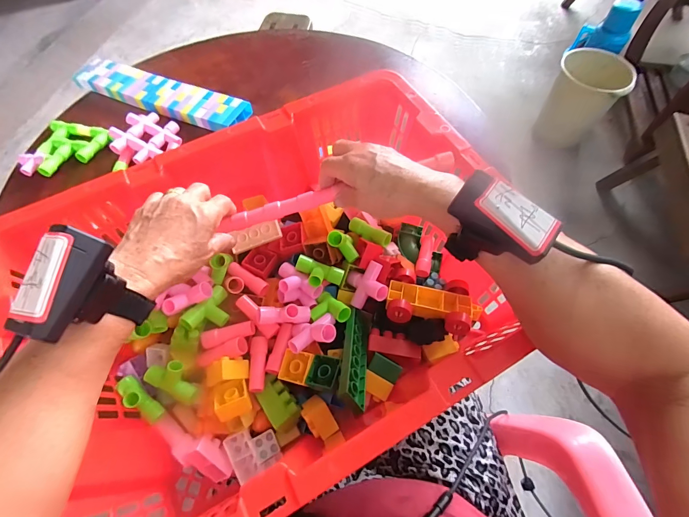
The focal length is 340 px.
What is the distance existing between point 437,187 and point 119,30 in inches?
77.16

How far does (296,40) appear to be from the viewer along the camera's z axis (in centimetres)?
73.1

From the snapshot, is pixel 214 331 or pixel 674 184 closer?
pixel 214 331

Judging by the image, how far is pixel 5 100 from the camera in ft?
4.449

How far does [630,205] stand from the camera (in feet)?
3.528

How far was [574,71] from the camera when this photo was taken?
3.859 ft

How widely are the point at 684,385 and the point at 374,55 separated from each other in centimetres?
70.5

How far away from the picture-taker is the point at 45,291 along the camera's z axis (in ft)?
0.682

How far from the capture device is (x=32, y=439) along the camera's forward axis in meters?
0.208

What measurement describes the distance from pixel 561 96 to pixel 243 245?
3.993 feet

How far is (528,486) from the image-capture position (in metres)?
0.553

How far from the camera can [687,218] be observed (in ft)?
2.727

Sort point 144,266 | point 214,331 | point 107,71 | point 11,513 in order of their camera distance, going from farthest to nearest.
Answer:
point 107,71
point 214,331
point 144,266
point 11,513

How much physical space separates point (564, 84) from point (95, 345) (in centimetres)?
141.1

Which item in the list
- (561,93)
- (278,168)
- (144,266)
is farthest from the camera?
(561,93)

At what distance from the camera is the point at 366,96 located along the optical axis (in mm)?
414

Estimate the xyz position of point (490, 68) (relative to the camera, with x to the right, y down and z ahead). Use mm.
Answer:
(615, -799, 1449)

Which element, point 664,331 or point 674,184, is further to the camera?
point 674,184

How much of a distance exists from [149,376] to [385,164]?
327 mm

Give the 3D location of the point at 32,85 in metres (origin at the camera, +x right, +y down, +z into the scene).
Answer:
(-1.254, -0.697, 1.384)

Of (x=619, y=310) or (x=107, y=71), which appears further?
(x=107, y=71)

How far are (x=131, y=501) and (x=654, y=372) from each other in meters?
0.438

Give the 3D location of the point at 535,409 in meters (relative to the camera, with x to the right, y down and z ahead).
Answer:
(0.484, 0.382, 0.874)
